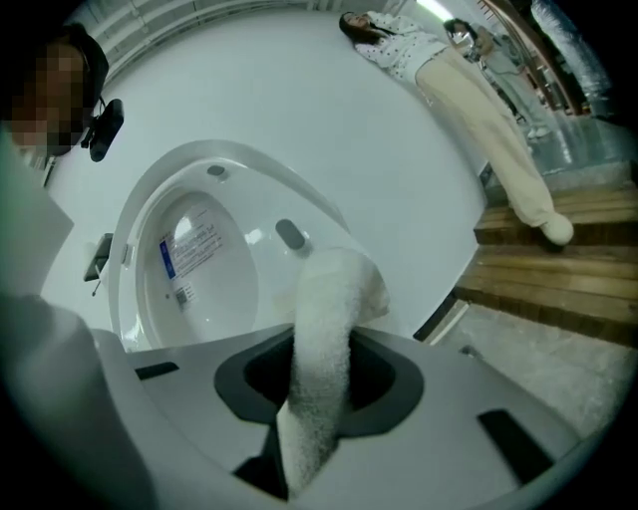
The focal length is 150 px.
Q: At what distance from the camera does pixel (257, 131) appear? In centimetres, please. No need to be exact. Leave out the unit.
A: 40
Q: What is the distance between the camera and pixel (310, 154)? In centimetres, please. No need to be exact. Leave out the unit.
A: 43
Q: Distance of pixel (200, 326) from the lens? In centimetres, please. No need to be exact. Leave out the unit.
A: 19
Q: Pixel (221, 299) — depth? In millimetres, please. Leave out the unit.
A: 206
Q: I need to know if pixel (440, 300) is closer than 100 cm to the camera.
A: Yes
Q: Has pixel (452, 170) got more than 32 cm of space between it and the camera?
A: Yes
